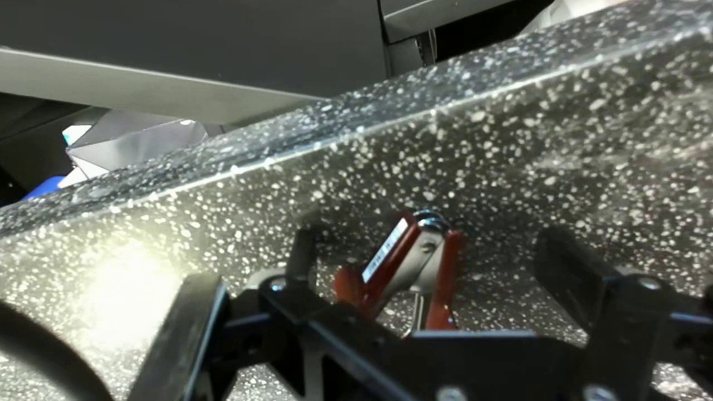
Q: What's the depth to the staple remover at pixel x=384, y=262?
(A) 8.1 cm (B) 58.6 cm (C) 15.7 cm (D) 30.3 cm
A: (C)
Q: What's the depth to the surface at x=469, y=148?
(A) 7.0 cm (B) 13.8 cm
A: (B)
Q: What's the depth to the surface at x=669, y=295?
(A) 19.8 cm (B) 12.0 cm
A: (B)
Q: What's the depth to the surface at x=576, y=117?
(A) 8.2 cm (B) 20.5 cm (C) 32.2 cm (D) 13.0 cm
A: (D)
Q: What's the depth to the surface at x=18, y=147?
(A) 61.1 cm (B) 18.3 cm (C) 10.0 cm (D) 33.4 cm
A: (A)
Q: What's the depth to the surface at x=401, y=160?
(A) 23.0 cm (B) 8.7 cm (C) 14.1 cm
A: (C)
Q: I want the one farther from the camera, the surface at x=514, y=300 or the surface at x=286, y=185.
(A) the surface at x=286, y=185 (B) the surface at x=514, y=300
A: (B)
